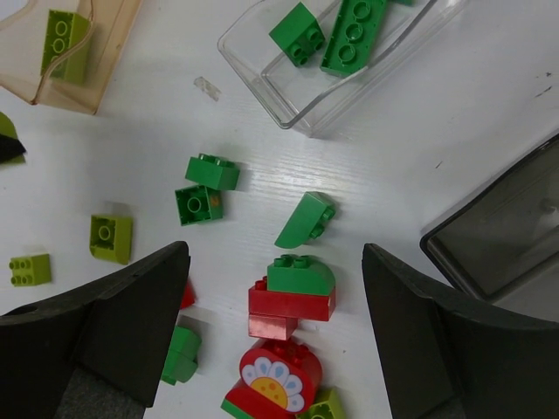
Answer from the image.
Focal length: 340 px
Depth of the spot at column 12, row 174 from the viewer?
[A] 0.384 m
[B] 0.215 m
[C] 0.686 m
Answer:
A
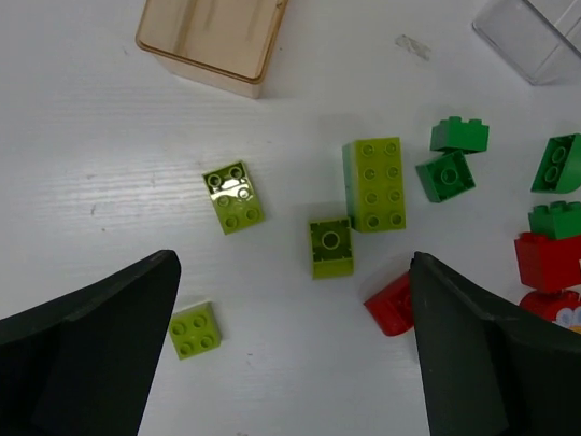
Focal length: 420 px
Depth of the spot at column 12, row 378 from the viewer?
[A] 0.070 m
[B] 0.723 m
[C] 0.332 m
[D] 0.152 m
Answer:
A
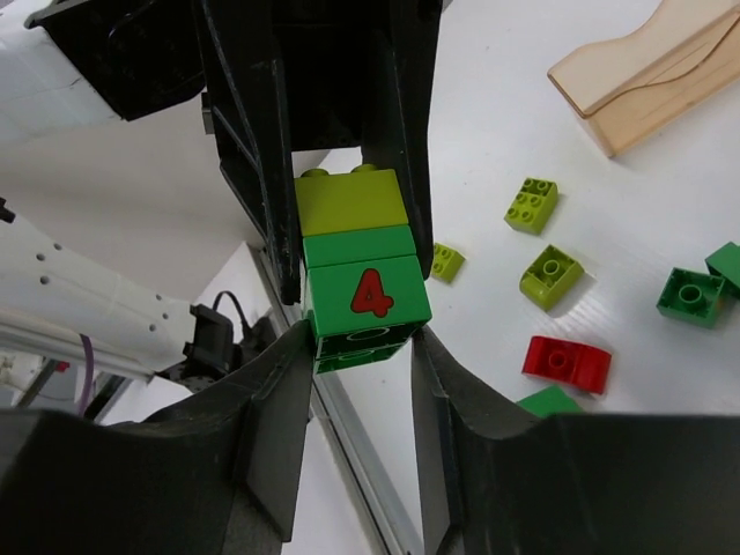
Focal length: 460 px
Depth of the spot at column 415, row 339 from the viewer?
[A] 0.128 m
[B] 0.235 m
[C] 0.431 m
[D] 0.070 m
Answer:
A
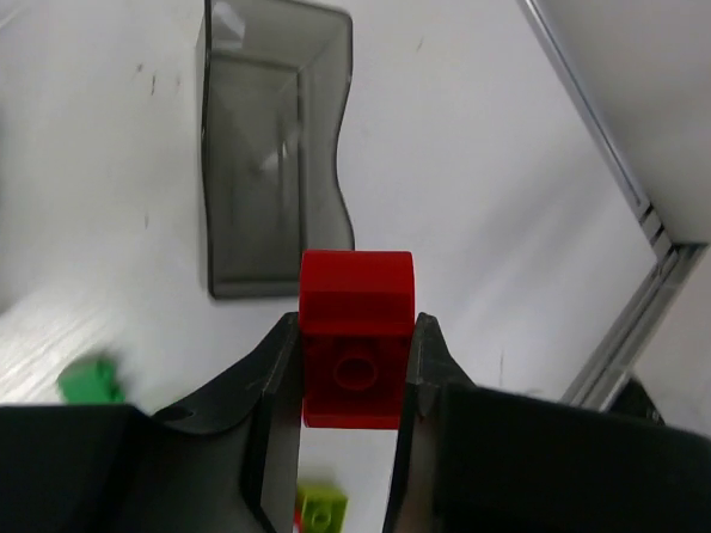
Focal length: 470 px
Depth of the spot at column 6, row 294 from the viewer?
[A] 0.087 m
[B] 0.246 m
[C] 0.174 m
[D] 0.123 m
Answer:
B
